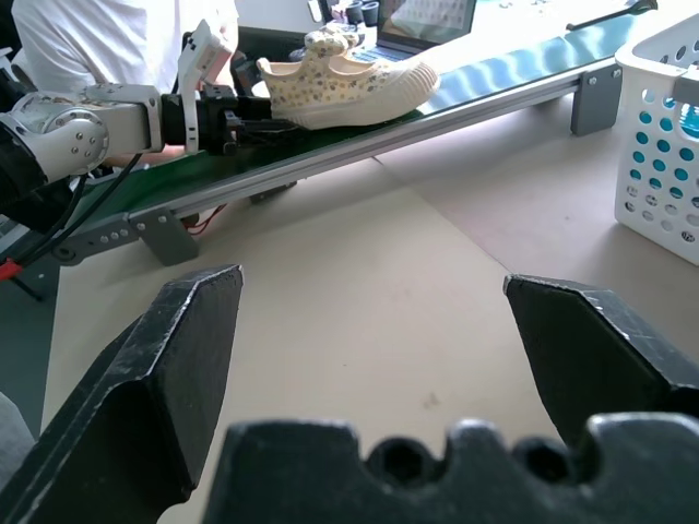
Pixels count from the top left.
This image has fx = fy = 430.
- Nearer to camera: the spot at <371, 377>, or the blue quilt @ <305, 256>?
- no blue quilt visible
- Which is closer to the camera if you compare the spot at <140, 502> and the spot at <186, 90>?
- the spot at <140, 502>
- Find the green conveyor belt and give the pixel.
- <356, 133>
